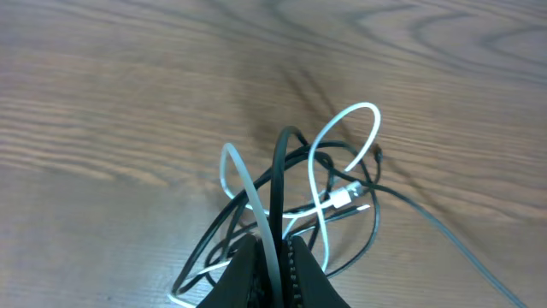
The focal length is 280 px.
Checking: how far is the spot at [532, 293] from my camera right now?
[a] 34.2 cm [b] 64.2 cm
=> a
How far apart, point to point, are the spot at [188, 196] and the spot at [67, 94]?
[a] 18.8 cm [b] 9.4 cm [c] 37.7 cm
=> a
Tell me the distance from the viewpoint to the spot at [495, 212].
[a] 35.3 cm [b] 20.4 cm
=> a
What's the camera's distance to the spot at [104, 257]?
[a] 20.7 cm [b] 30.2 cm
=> b
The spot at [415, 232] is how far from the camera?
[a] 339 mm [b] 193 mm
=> a
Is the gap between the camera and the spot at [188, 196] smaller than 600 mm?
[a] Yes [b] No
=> a
